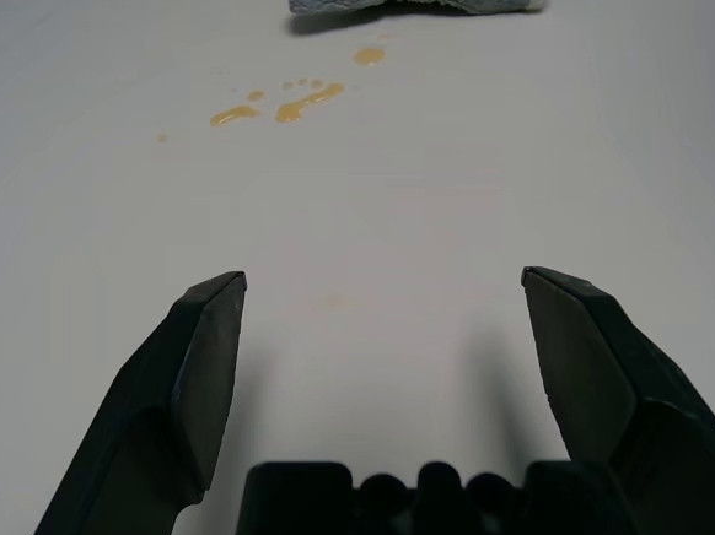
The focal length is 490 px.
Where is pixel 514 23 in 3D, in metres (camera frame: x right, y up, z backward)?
(0.097, 0.151, -0.301)

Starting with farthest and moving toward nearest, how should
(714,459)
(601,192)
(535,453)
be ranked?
(601,192)
(535,453)
(714,459)

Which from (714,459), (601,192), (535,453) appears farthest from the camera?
(601,192)

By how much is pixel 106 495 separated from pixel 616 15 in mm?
344

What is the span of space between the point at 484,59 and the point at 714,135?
0.124 m

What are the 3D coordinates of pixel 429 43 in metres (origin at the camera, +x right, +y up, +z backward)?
(0.045, 0.139, -0.301)

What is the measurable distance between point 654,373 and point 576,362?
1.8cm

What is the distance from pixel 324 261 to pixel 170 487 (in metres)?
0.121

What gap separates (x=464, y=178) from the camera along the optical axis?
217 millimetres

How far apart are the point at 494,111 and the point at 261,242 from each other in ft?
0.446

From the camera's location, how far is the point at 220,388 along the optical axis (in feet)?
0.335

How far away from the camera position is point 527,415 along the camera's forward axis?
144 millimetres

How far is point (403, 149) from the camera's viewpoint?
0.779 ft

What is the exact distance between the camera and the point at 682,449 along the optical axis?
0.074 meters

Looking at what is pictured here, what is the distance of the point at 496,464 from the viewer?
136 millimetres

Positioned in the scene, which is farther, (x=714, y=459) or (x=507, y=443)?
(x=507, y=443)

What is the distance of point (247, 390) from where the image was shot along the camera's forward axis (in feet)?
0.530

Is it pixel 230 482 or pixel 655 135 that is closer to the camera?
pixel 230 482

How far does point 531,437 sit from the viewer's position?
5.50 inches

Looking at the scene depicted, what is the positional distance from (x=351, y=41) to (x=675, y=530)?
31.4cm

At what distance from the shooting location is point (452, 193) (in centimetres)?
21.2

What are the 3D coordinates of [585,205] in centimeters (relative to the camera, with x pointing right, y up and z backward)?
(9.1, 2.5, -19.6)

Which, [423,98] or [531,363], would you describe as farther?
[423,98]
